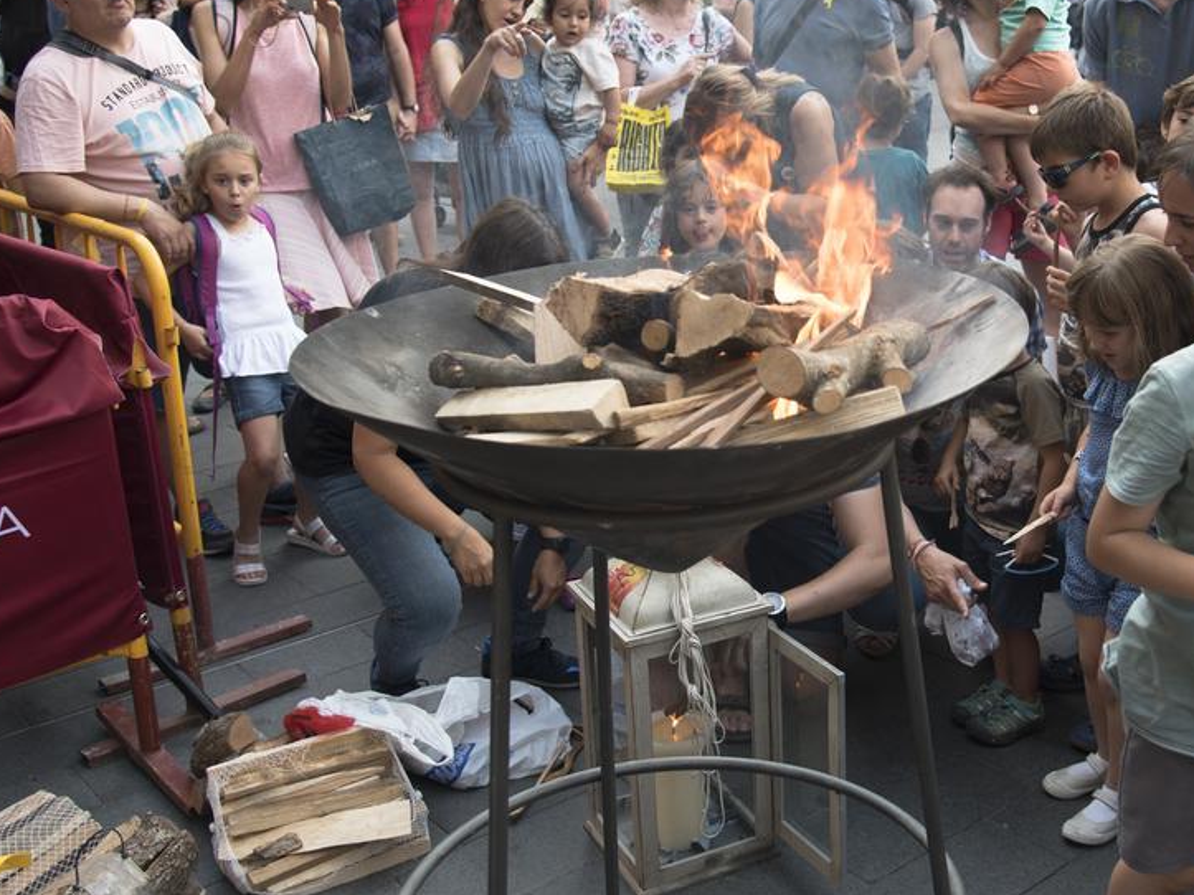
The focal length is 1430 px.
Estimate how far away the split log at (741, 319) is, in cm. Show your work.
Opposite edges: (672, 302), (805, 321)
Physical span ≈ 22.2 cm
Span in pixels = √((805 - 672)² + (321 - 302)²) = 134 px
Depth = focal length × physical span / span in pixels = 1430 × 22.2 / 134 = 236.9 cm
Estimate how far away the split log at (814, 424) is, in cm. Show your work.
Opposite edges: (729, 445), (902, 397)
Physical span ≈ 27.2 cm
Span in pixels = √((902 - 729)² + (445 - 397)²) = 180 px
Depth = focal length × physical span / span in pixels = 1430 × 27.2 / 180 = 216.1 cm
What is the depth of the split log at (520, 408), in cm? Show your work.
Opposite edges: (438, 408), (629, 407)
Physical span ≈ 29.2 cm
Span in pixels = √((629 - 438)² + (408 - 407)²) = 191 px
Depth = focal length × physical span / span in pixels = 1430 × 29.2 / 191 = 218.6 cm
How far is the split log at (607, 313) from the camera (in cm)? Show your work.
Opposite edges: (547, 295), (686, 284)
Physical span ≈ 24.3 cm
Span in pixels = √((686 - 547)² + (295 - 284)²) = 139 px
Depth = focal length × physical span / span in pixels = 1430 × 24.3 / 139 = 250.0 cm
